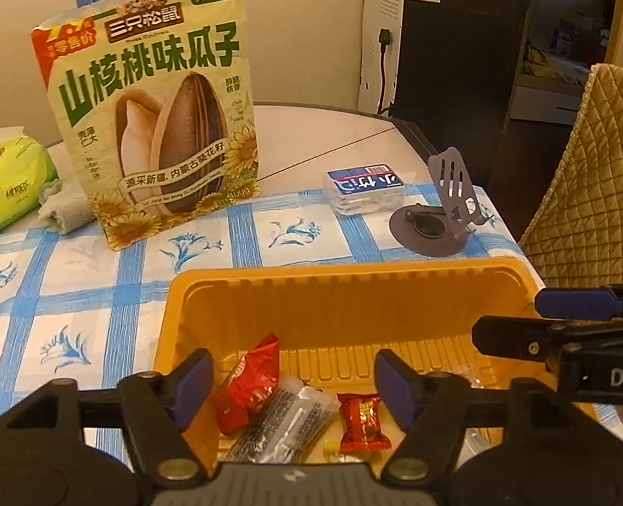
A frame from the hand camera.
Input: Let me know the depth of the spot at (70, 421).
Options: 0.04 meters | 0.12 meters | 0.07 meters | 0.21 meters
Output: 0.07 meters
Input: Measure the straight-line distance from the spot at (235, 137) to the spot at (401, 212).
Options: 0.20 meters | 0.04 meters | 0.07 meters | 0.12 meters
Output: 0.20 meters
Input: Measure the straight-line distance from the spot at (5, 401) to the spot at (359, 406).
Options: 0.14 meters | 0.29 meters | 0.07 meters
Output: 0.29 meters
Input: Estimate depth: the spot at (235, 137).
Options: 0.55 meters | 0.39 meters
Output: 0.39 meters
